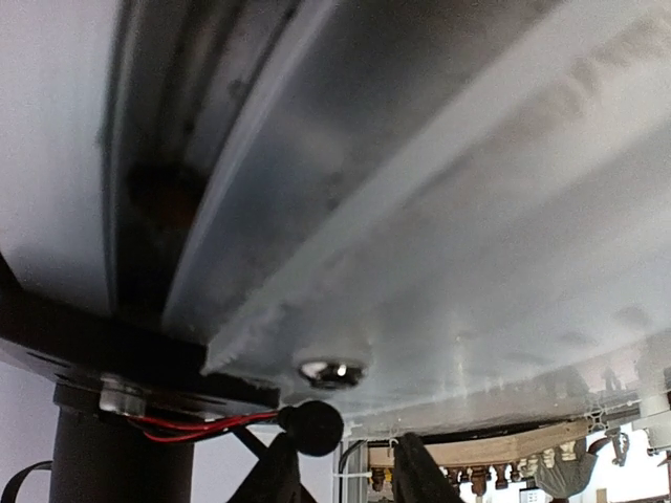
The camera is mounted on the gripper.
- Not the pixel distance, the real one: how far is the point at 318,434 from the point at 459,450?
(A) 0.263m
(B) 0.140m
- (A) 0.263m
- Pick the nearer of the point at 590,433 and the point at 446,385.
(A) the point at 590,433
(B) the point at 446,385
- (B) the point at 446,385
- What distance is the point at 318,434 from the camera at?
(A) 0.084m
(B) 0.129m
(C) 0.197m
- (A) 0.084m
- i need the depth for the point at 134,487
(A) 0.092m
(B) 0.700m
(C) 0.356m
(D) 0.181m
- (A) 0.092m
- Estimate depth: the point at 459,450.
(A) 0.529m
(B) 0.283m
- (B) 0.283m
